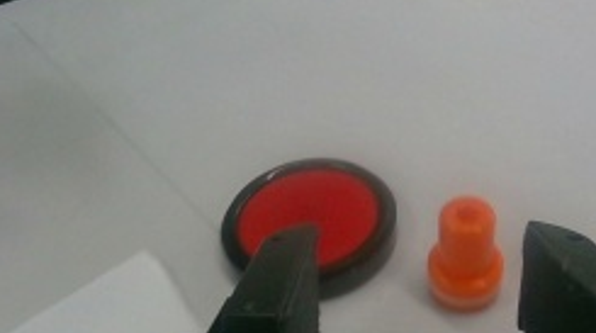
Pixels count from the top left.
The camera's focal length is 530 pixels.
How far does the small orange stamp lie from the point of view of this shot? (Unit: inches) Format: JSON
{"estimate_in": 7}

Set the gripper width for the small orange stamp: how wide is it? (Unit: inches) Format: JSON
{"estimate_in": 1}

